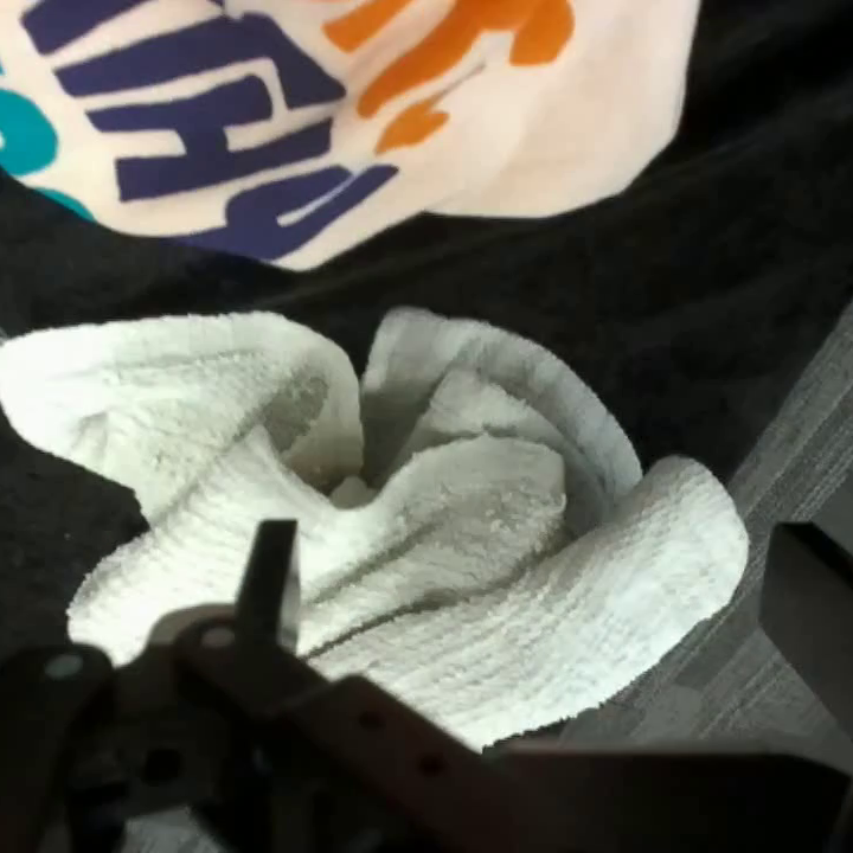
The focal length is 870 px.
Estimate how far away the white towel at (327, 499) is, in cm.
21.9
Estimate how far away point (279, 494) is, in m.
0.212
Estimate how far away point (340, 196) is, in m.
0.165
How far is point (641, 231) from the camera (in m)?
0.227
